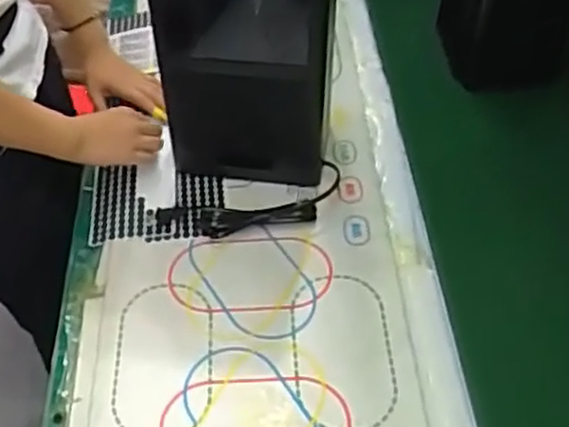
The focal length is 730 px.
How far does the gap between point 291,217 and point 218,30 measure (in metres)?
0.445

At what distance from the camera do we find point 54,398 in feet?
2.491

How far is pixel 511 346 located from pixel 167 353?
663mm

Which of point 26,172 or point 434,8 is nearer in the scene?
point 26,172

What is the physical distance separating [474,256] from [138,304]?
0.621 meters

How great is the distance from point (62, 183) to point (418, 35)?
0.622m

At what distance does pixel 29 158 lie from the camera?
83.2 cm

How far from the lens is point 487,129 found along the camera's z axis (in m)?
1.147

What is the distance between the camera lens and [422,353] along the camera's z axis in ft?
2.535

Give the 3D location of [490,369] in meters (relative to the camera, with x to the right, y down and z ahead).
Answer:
(0.343, 0.260, 1.231)

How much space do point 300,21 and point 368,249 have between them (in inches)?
15.96

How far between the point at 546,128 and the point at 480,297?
0.298m

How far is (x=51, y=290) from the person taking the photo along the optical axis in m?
0.899

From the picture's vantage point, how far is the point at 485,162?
1.165 m

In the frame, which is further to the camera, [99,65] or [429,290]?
[99,65]

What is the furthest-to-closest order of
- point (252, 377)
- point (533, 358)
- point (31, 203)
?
point (533, 358) → point (31, 203) → point (252, 377)

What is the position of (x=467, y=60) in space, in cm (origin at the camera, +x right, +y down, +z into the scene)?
(27.5, -23.1, 111.0)

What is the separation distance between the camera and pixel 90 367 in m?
0.785

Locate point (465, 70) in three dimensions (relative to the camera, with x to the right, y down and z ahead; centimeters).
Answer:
(27.4, -21.7, 111.8)

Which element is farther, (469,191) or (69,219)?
(469,191)

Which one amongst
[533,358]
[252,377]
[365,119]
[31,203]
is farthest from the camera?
[533,358]

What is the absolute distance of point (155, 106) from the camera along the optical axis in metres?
1.029

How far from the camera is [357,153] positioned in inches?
38.16
